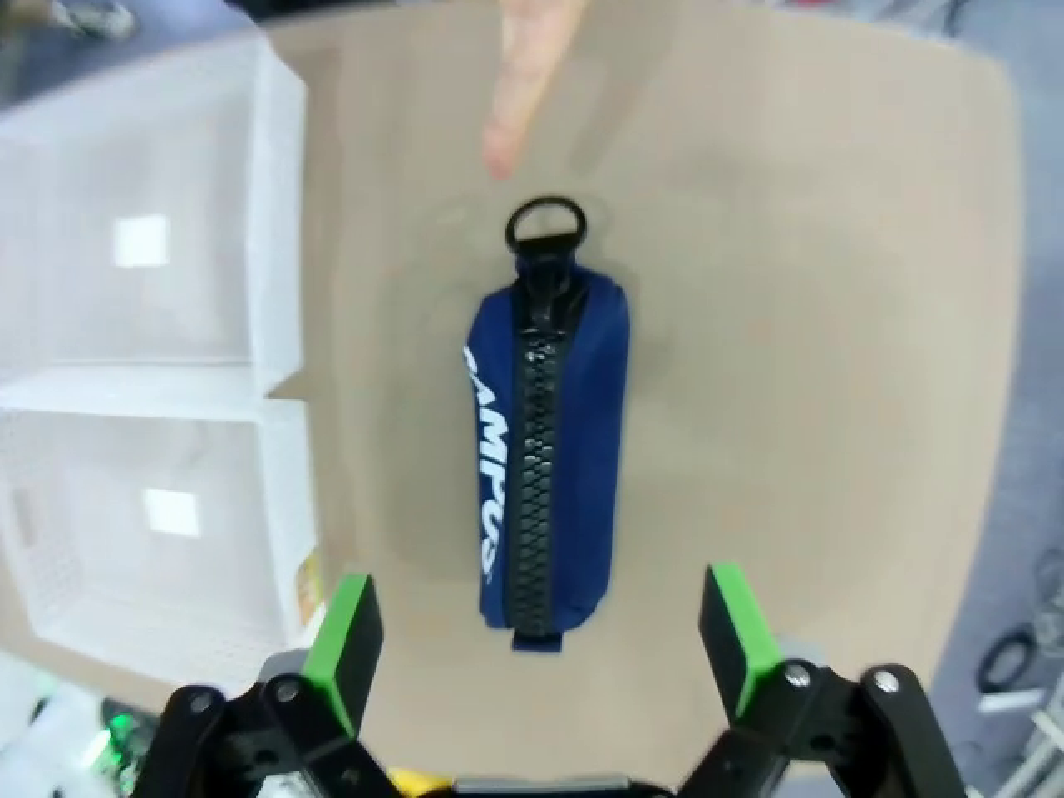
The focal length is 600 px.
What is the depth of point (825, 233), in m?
0.331
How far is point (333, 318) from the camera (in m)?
0.366
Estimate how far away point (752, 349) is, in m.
0.351
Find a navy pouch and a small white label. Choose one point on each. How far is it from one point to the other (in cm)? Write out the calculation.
Navy pouch: pixel (549, 336), depth ≈ 26.8 cm
Small white label: pixel (172, 514), depth ≈ 40.7 cm
Gap in the image plane ≈ 31.2 cm
Depth gap = 40.7 - 26.8 = 13.9 cm
Straight-line distance = sqrt(gap in the image plane^2 + depth gap^2) = sqrt(31.2^2 + 13.9^2) = 34.2 cm
